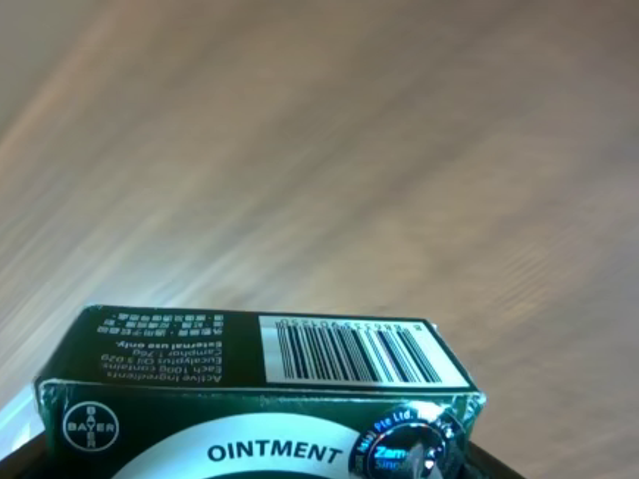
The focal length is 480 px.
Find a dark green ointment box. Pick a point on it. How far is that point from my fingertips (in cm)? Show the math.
Where the fingertips would meet: pixel (260, 437), depth ≈ 9.5 cm
Dark green ointment box: pixel (238, 419), depth ≈ 6.7 cm
Forward = object depth - fingertip depth = 6.7 - 9.5 = -2.8 cm
Right of the fingertips ≈ -0.3 cm
Down from the fingertips ≈ -1.3 cm
Straight-line distance = sqrt(forward^2 + right^2 + down^2) = sqrt((-2.8)^2 + (-0.3)^2 + (-1.3)^2) = 3.1 cm
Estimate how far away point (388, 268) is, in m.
0.314
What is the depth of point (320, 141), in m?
0.329
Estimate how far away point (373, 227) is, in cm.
31.7
